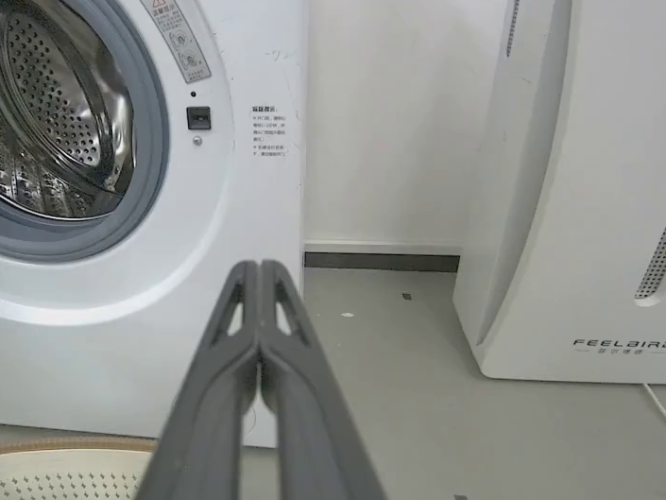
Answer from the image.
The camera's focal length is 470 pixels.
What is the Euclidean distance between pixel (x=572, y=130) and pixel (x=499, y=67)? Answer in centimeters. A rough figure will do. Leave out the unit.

19

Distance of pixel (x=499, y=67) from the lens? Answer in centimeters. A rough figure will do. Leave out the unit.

72

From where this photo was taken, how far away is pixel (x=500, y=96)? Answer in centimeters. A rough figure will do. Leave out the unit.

71

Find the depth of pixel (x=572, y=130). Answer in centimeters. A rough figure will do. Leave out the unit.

58

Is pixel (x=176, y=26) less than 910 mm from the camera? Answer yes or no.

Yes

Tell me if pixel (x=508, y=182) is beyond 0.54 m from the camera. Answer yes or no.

Yes

